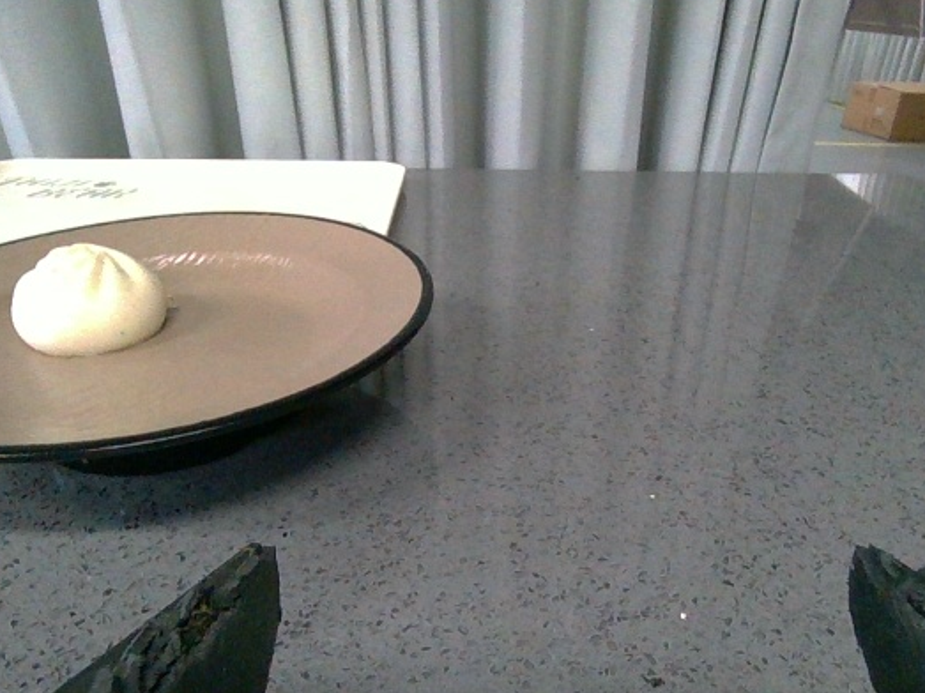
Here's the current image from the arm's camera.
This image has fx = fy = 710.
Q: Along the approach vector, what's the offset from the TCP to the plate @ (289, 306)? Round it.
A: about 23 cm
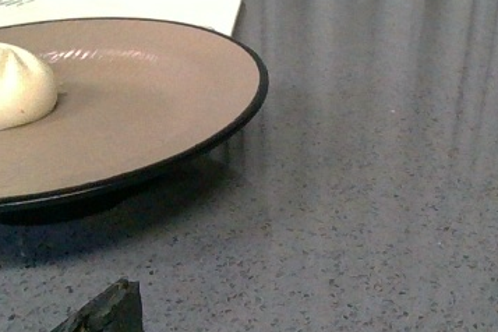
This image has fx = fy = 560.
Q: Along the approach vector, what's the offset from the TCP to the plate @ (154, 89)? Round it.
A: about 23 cm
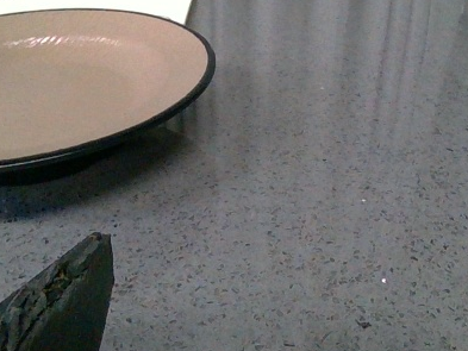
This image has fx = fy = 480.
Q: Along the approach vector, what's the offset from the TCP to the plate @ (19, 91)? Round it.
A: about 21 cm
